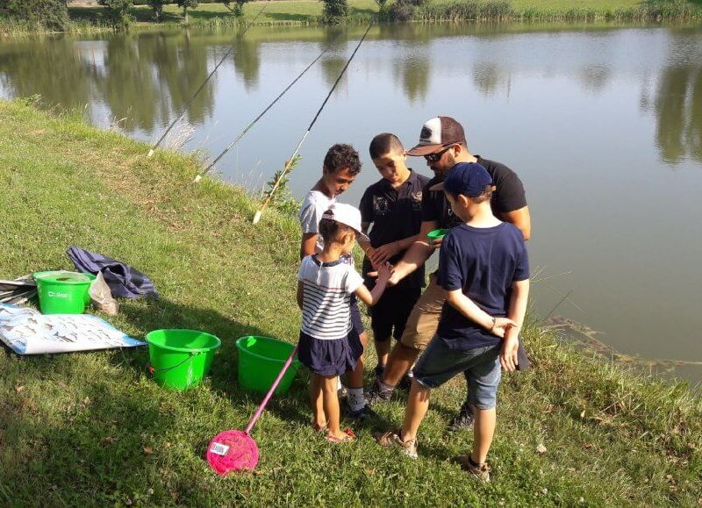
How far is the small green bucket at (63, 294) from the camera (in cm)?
387.3
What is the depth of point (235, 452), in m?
2.78
